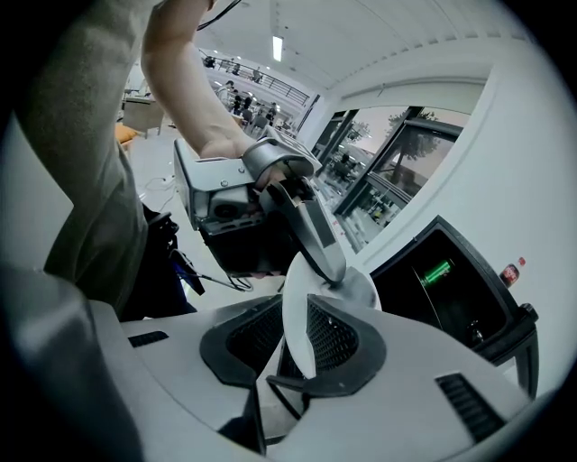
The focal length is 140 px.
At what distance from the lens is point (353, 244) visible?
4.484 ft

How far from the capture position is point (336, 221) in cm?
161.3

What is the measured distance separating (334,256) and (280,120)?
5750 millimetres

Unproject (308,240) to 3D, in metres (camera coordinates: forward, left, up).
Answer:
(0.119, -0.013, -0.009)

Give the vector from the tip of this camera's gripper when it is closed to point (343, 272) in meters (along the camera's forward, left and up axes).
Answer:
(0.015, -0.053, 0.012)

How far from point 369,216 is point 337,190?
2.823 feet

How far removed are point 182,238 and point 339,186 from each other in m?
2.185

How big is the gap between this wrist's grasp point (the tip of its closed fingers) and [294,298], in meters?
0.008

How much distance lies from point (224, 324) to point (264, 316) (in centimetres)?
2.7

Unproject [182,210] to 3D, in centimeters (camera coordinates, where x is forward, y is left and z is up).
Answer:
(105.0, 104.2, 17.9)

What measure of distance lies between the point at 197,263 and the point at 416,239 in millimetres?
1216

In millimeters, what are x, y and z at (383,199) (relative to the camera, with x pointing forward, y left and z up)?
(1285, -950, 320)

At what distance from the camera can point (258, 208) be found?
13.1cm

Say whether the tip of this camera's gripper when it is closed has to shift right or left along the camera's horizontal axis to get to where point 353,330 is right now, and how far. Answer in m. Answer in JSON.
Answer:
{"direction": "right", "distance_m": 0.038}

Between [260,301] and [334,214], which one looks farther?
[334,214]

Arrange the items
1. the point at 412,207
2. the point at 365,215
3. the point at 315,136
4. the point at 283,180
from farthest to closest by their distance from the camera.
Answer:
the point at 315,136
the point at 365,215
the point at 412,207
the point at 283,180

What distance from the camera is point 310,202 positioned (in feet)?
0.411

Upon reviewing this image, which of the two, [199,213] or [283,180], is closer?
[199,213]

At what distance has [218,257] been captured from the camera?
119mm

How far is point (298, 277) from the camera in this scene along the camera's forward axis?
0.367ft

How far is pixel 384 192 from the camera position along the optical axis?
119.0 centimetres

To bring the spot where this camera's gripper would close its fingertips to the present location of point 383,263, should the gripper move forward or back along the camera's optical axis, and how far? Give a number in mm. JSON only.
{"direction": "forward", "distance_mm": 327}

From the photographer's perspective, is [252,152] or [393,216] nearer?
[252,152]

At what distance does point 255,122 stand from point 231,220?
5236 mm

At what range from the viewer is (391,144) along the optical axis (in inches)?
48.58

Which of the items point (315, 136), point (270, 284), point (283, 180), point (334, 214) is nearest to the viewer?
point (283, 180)

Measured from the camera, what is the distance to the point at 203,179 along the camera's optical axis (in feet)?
0.279
